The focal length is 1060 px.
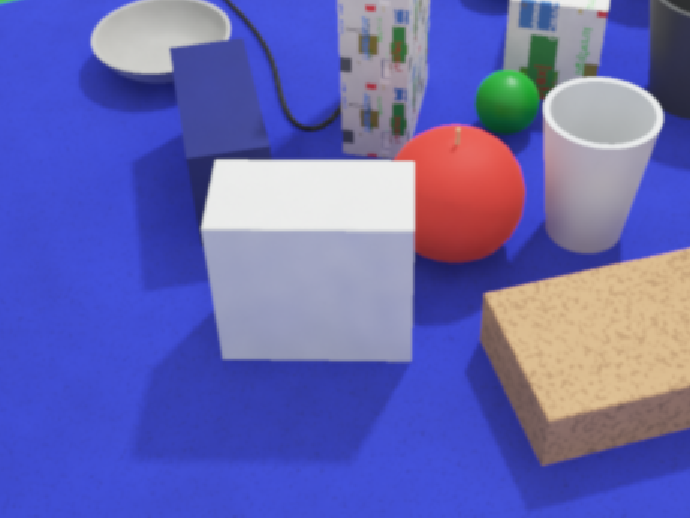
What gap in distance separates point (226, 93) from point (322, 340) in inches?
6.82

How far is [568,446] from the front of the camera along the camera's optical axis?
20.64 inches

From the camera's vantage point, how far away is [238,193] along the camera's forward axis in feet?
1.750

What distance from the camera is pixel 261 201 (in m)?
0.529

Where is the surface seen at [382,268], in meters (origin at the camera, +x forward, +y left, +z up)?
(0.530, -0.019, -0.005)

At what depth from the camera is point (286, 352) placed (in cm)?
57.9

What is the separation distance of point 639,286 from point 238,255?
213mm

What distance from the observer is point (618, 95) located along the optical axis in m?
0.613

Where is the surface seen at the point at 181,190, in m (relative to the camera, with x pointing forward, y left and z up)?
(0.687, 0.106, 0.044)

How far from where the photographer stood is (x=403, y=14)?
62.4 centimetres

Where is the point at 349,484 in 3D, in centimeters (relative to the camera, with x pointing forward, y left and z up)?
(52.7, -0.2, -11.1)

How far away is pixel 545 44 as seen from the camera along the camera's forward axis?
713 mm

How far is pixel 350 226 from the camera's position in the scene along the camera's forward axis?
514mm

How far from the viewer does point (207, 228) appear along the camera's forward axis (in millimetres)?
516
